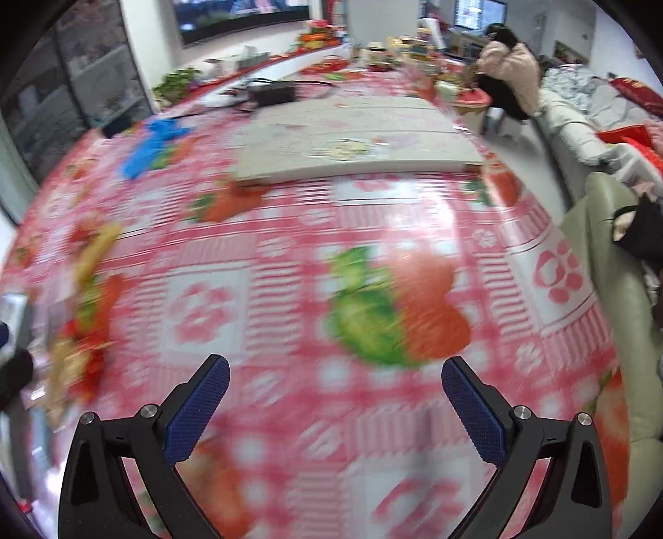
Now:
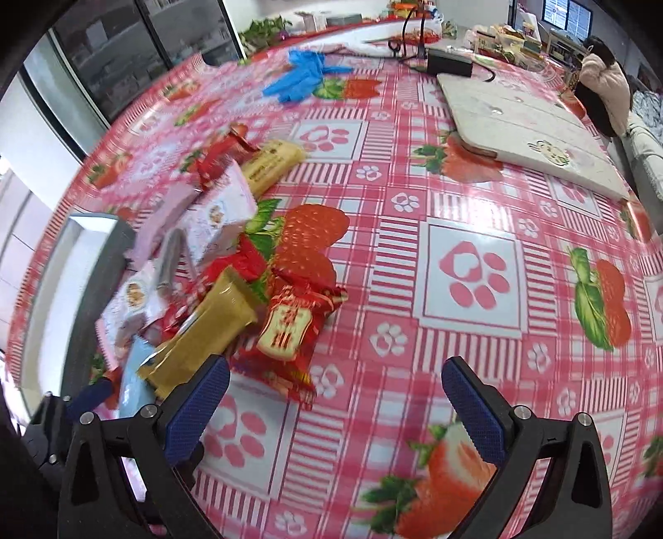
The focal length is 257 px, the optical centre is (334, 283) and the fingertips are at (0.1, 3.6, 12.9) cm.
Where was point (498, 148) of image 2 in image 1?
[265, 172]
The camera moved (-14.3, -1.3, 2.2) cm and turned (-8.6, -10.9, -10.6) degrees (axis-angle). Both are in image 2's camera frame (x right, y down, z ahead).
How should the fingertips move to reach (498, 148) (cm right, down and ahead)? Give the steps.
Match in image 1: (265, 172)
Lens distortion: too large to triangulate
Depth by eye: about 16.5 cm
Right of the camera: about 14.2 cm
Down from the camera: about -11.7 cm
From the fingertips = (right, down, depth) - fingertips = (14.2, -11.7, 16.5) - (0.1, 3.6, 12.9) = (14.1, -15.3, 3.6) cm
If I closed now, would that point be between the fingertips? no
